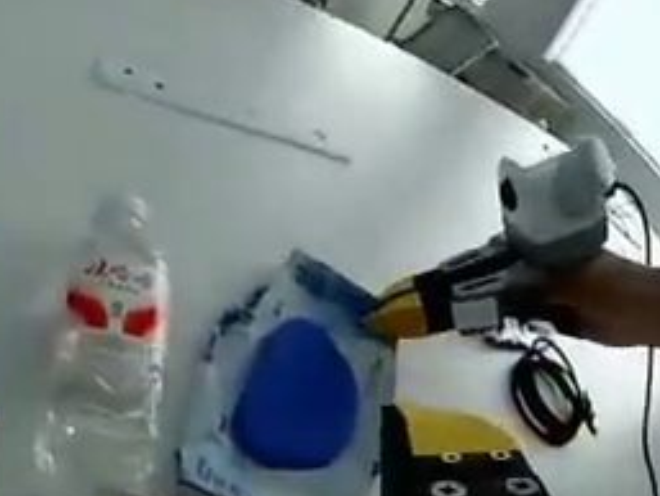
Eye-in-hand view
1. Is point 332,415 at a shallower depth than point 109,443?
nope
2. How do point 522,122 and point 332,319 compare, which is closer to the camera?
point 332,319
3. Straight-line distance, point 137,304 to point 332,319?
17.6 centimetres
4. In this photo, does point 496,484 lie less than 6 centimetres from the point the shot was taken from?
nope
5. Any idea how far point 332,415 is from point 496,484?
23.7 centimetres
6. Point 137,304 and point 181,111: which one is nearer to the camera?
point 137,304
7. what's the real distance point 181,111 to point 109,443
35.1 centimetres
